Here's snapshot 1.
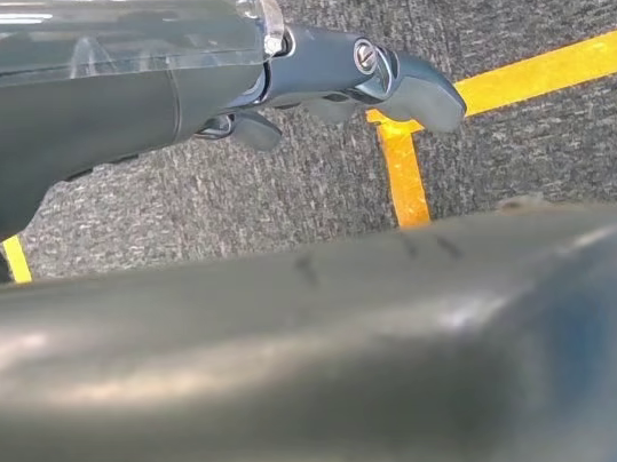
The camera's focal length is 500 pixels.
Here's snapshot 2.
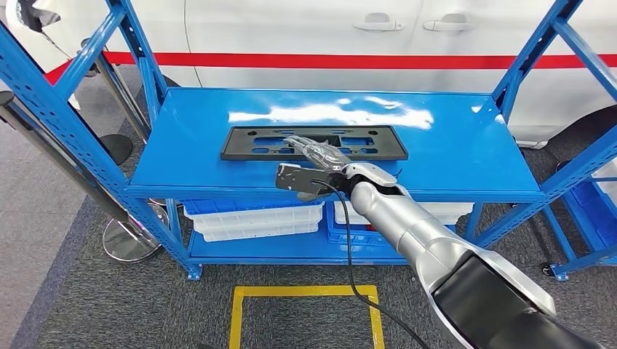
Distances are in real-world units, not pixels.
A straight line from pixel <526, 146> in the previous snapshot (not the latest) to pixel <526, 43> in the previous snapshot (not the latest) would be 11 centimetres long.
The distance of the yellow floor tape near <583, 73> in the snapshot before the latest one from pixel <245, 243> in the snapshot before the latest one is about 46 centimetres.
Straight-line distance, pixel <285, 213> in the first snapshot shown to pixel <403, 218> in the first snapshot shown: 16 centimetres.
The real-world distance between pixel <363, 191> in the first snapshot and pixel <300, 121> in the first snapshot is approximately 12 centimetres.
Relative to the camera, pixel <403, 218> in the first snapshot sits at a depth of 61 centimetres.
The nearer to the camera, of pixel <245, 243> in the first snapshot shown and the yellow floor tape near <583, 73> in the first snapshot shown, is the yellow floor tape near <583, 73> in the first snapshot shown.
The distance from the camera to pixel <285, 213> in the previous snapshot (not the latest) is 66 centimetres.
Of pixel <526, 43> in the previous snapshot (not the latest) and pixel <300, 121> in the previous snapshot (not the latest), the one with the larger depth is pixel <300, 121> in the previous snapshot (not the latest).
